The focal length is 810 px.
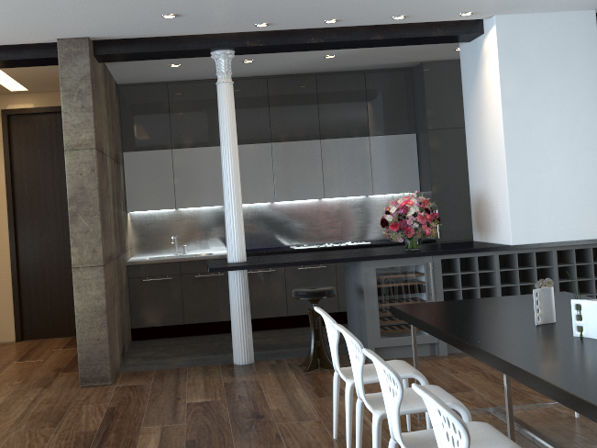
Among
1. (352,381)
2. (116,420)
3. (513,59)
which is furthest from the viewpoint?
(513,59)

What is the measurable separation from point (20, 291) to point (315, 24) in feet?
16.7

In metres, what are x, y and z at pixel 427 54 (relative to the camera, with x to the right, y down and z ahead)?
(1.44, -1.90, 9.16)

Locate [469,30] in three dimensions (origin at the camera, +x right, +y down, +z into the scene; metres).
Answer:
(1.59, -1.79, 7.60)

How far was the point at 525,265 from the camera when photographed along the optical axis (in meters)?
7.66

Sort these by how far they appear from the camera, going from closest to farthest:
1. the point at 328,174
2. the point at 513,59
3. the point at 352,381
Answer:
the point at 352,381 < the point at 513,59 < the point at 328,174

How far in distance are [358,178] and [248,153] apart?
136 centimetres

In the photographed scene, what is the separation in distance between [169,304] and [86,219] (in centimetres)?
256

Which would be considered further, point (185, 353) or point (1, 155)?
point (1, 155)

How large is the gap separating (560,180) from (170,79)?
14.9 ft

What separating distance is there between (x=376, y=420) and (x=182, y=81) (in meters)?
6.58

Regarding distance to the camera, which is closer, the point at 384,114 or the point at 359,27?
the point at 359,27

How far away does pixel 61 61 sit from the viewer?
6.83 meters

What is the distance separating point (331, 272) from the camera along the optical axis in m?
9.48

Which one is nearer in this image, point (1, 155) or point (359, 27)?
point (359, 27)

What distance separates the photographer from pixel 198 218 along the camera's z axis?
1005 cm

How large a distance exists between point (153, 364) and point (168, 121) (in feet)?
10.4

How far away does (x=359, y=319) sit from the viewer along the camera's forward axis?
297 inches

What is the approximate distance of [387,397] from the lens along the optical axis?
11.3 ft

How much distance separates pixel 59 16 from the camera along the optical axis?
6058 millimetres

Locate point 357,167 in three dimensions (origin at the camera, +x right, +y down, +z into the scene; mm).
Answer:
(708, -687, 9920)

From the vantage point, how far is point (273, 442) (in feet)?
16.5

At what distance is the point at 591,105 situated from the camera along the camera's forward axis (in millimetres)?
7468
